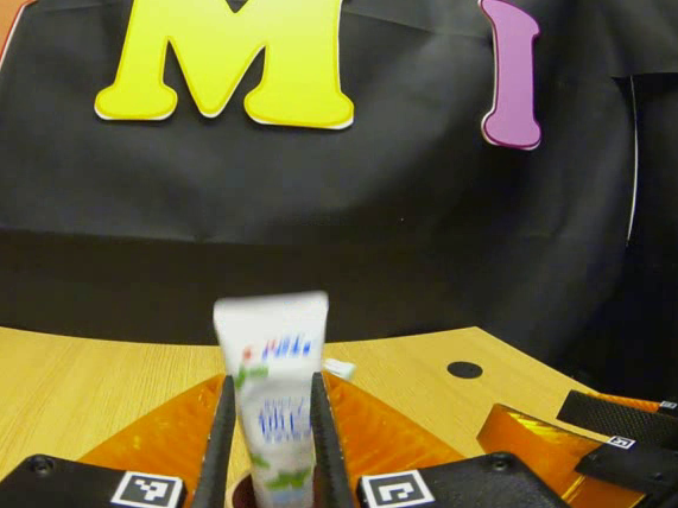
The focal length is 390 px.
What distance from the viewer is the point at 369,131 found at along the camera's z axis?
0.48 metres

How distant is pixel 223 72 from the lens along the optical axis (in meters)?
0.41

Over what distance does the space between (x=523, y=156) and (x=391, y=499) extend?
59.7cm

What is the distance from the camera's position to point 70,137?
1.192 feet

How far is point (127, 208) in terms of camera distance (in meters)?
0.41

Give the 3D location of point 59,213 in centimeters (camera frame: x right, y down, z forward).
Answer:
(-34.0, -5.2, 37.2)

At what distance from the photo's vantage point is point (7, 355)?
319 millimetres

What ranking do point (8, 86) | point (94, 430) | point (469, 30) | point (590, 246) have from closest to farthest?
1. point (94, 430)
2. point (8, 86)
3. point (469, 30)
4. point (590, 246)

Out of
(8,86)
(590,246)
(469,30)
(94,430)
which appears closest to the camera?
(94,430)

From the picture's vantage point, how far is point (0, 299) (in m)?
0.36

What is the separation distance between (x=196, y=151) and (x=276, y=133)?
0.342ft

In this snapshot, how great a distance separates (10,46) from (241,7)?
1.131ft

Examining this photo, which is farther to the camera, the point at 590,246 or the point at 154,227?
the point at 590,246

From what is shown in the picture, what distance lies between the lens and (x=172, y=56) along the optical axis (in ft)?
1.28

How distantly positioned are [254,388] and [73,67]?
502 millimetres

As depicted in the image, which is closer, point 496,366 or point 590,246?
point 496,366

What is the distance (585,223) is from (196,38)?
27.86 inches

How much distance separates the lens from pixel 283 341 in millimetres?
131

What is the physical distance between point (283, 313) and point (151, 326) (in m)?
0.40

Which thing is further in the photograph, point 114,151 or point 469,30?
point 469,30

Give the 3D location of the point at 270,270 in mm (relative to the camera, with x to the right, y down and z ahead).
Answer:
(-89, 24, 487)

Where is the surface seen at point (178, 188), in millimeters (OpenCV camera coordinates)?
(-194, -90, 425)

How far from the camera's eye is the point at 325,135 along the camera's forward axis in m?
0.47
